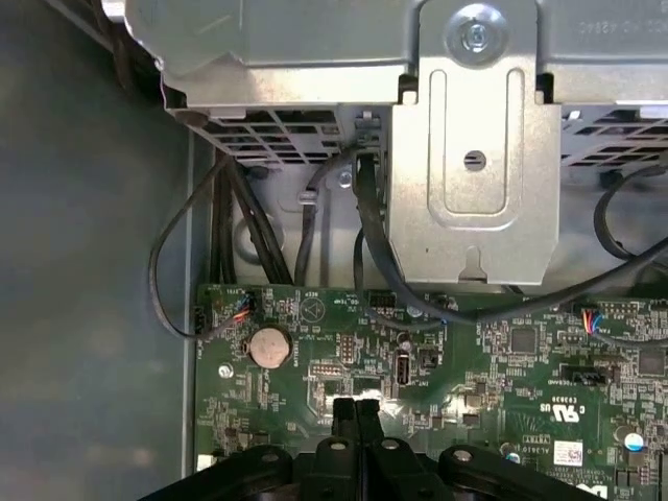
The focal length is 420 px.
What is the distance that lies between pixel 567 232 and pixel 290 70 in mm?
161

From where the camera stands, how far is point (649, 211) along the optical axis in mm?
206

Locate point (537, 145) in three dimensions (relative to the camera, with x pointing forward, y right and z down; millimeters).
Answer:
(118, 59, -32)

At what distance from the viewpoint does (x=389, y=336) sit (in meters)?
0.204

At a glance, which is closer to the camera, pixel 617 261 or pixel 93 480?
pixel 93 480

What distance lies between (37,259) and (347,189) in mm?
144

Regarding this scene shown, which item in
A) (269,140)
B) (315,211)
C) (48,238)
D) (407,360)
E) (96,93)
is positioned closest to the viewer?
(48,238)

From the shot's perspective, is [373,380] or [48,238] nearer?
[48,238]

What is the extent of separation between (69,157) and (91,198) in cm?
1.6

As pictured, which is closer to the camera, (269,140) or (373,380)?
(269,140)

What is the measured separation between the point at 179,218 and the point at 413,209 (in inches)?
4.35

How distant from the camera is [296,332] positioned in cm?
20.8

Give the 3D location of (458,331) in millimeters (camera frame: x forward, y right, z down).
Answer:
(200, 62, 37)

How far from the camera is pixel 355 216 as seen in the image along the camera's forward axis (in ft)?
0.719

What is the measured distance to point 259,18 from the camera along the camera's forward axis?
0.417 feet

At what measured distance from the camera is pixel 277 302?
0.209 meters

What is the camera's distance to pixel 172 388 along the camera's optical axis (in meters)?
0.196

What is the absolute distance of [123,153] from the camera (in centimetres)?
15.1

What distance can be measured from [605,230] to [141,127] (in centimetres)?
20.1

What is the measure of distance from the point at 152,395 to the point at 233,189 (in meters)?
0.107

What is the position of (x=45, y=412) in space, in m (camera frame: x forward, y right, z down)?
(0.115, -0.080, 0.044)

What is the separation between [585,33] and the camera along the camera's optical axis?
0.384ft

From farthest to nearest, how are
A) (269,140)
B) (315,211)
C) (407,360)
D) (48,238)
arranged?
(315,211)
(407,360)
(269,140)
(48,238)
